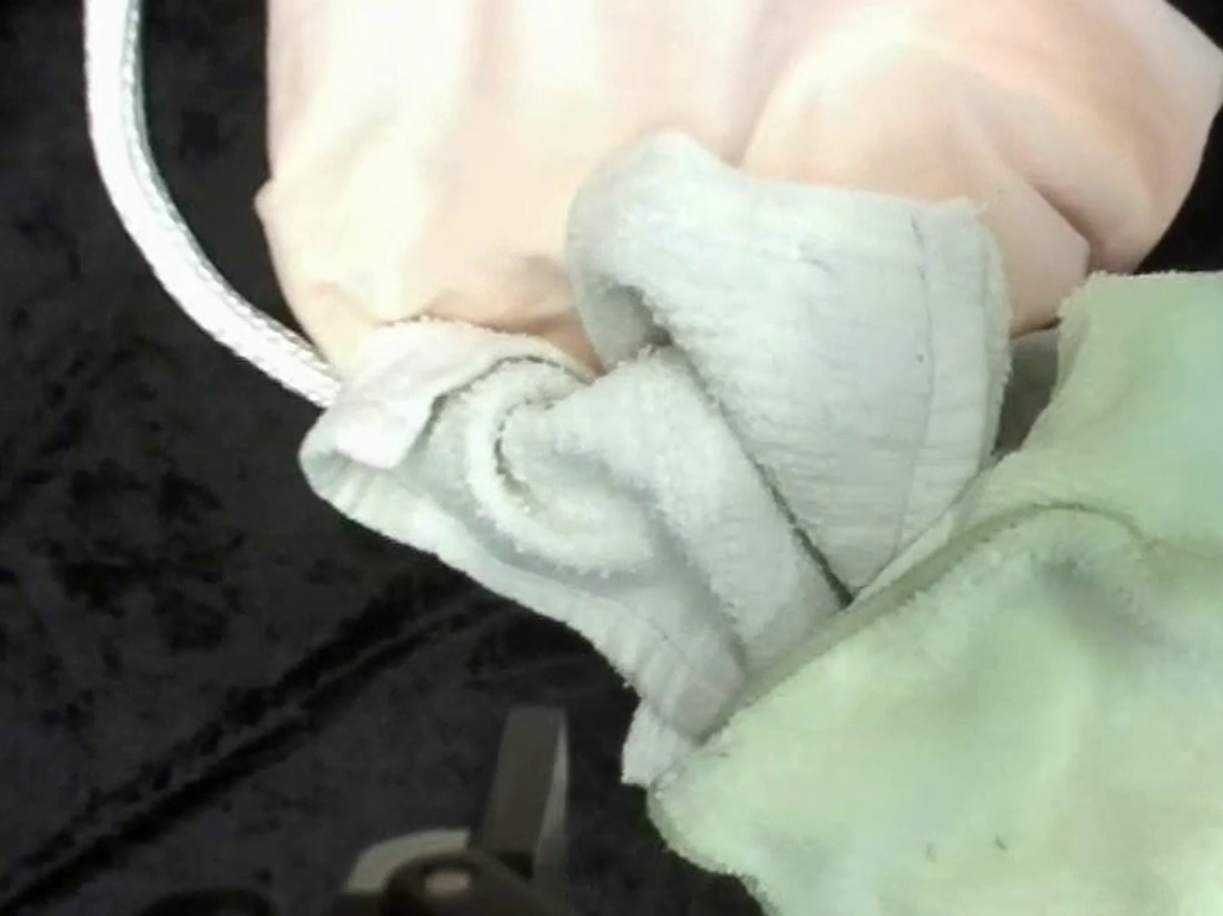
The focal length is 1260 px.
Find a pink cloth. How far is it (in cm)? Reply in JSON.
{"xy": [997, 78], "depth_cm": 29.1}
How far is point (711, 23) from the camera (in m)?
0.268
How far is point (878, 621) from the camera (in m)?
0.241
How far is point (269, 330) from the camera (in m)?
0.346
